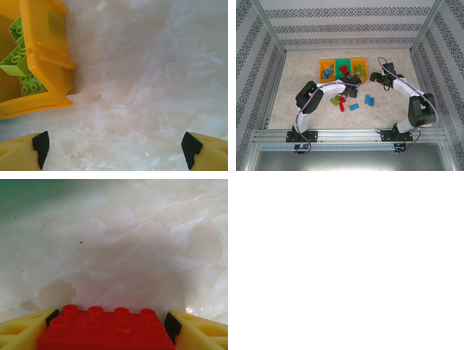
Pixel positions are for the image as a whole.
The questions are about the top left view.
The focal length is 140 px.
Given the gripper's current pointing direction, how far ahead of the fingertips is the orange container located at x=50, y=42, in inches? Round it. 4 inches
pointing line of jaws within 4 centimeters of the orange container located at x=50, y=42 nope
